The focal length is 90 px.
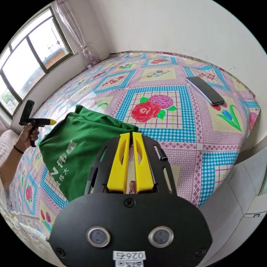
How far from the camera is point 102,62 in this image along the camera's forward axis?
1.540 m

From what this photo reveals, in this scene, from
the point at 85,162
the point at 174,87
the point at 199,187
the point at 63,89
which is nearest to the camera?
the point at 199,187

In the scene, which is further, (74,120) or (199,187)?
(74,120)

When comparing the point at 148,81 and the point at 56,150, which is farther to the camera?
the point at 148,81

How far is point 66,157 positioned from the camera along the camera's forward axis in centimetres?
29.0

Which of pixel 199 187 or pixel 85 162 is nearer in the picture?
pixel 199 187

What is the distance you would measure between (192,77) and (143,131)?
0.464 m

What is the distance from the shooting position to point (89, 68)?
61.47 inches

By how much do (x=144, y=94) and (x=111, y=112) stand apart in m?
0.185

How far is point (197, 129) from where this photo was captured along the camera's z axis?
262mm

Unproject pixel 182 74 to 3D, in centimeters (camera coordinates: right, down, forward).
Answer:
(31.6, -37.5, 44.3)

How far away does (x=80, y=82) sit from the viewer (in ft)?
3.366

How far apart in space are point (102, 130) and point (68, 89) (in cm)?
134.1

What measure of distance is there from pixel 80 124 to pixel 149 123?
0.321m

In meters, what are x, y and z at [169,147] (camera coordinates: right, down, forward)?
(0.111, 0.041, 0.258)

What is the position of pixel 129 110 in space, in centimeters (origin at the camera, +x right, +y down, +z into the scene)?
(-1.7, -10.0, 38.3)

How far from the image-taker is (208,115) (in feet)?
0.885

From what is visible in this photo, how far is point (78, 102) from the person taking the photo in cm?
60.7

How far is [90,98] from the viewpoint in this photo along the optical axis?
0.569 meters

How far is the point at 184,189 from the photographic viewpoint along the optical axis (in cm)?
19.5

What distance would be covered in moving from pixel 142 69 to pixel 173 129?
606 millimetres

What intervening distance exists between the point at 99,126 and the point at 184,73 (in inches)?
23.58

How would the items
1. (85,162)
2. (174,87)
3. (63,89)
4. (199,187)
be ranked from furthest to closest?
(63,89), (174,87), (85,162), (199,187)
